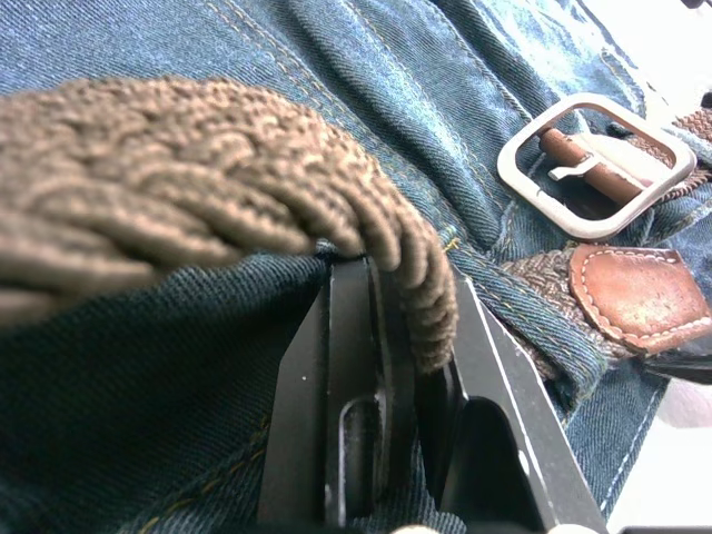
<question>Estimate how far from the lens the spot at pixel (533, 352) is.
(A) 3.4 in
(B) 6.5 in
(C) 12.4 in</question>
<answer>(A) 3.4 in</answer>
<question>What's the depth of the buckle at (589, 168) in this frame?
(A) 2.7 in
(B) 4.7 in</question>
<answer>(B) 4.7 in</answer>
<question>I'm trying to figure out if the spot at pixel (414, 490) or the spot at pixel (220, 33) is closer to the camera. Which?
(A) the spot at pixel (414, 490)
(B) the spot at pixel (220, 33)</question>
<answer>(A) the spot at pixel (414, 490)</answer>
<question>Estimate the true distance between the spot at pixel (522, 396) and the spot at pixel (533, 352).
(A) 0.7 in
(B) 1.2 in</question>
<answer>(B) 1.2 in</answer>
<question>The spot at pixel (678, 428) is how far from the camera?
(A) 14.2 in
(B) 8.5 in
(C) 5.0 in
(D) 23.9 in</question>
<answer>(C) 5.0 in</answer>
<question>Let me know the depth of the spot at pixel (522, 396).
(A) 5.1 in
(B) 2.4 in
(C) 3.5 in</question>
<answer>(B) 2.4 in</answer>
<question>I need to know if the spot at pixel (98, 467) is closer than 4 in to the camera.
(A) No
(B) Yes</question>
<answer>(B) Yes</answer>
